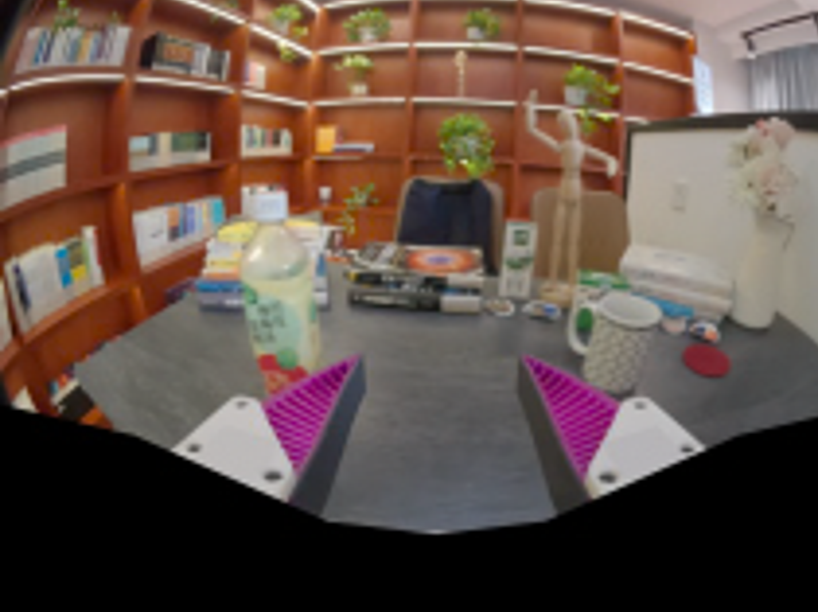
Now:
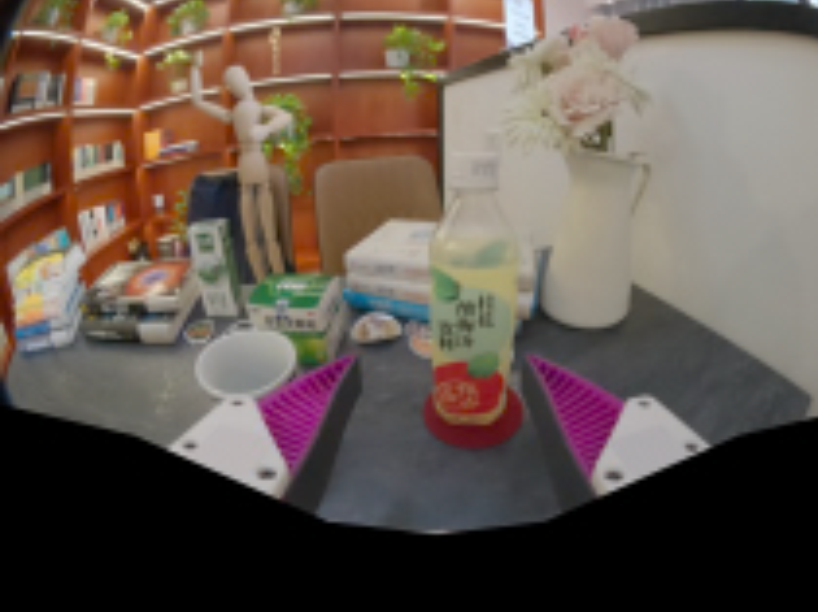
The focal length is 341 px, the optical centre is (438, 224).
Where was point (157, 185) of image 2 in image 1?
[325, 178]
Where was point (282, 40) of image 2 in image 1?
[467, 64]
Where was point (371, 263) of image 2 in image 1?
[639, 269]
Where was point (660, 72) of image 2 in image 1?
[801, 159]
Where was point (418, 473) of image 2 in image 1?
[690, 387]
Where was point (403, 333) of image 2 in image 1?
hidden
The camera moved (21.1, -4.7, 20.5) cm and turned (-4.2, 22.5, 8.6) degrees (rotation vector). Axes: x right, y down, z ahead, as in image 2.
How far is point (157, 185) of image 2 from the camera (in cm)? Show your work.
Same point in image 1: (325, 178)
Lens distortion: too large to triangulate
Depth by eye ≈ 196.2 cm
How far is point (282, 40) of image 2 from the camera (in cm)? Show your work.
Same point in image 1: (467, 64)
Lens distortion: too large to triangulate
Depth by eye ≈ 196.0 cm
